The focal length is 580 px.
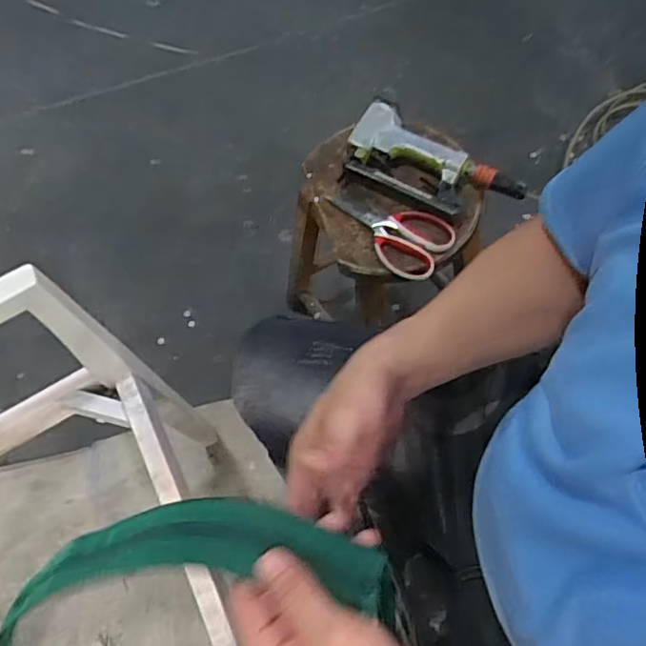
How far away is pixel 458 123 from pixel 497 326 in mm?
1059

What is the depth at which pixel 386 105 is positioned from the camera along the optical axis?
80.8cm

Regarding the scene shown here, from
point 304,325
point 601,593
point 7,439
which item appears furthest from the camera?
point 7,439

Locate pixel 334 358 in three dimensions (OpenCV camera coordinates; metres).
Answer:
(0.013, 0.039, 0.625)

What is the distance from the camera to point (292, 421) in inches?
25.27

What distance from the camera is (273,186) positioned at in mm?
1343

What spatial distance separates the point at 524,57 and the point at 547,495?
1.352 meters

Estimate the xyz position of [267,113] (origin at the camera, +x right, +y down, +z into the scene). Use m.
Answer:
(-0.152, -0.569, 1.574)

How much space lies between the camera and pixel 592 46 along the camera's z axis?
1447 mm

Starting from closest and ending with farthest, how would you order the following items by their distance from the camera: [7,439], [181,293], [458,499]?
[458,499] < [7,439] < [181,293]

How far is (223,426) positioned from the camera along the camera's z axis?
1163mm

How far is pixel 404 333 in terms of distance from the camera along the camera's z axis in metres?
0.483

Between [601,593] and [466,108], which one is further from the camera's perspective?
[466,108]

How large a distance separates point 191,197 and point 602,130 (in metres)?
0.945

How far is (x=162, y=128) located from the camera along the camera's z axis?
1.411m

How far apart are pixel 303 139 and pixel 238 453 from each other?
0.999m

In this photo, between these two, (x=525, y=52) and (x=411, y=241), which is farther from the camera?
(x=525, y=52)

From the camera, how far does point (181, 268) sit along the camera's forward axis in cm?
125.4

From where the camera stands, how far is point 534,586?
0.394m

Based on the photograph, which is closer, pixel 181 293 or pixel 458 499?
pixel 458 499

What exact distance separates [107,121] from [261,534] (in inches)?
51.93

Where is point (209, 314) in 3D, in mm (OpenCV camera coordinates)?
(-249, -18, 1266)

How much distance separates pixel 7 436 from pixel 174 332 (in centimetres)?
51.4
